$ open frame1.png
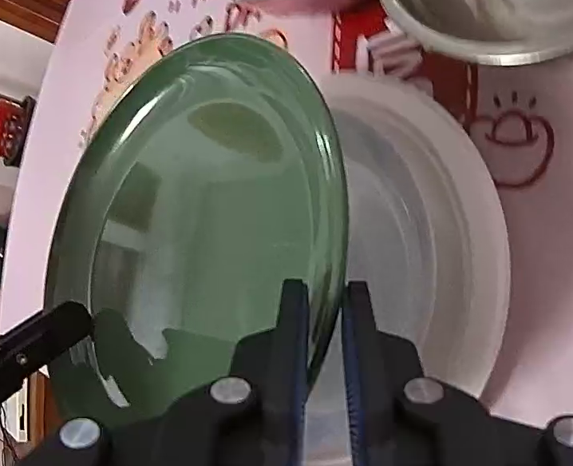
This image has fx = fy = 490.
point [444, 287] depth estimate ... 20.0 cm
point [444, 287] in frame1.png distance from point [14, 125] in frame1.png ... 163.4 cm
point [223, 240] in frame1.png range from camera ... 16.6 cm
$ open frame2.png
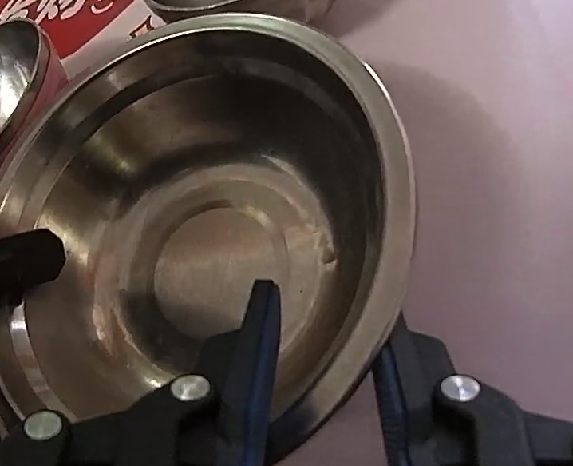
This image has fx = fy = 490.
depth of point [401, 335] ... 9.7 cm
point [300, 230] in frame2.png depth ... 16.4 cm
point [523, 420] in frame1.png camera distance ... 17.4 cm
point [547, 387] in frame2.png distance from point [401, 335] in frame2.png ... 8.7 cm
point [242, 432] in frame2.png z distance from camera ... 7.7 cm
